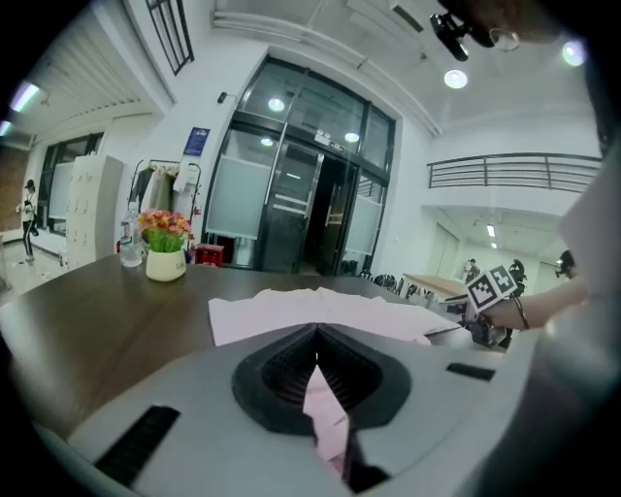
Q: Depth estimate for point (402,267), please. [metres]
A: Around 3.46 metres.
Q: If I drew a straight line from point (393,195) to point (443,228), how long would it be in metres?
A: About 3.01 metres, straight-line.
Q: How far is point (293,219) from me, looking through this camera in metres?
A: Around 2.55 metres.
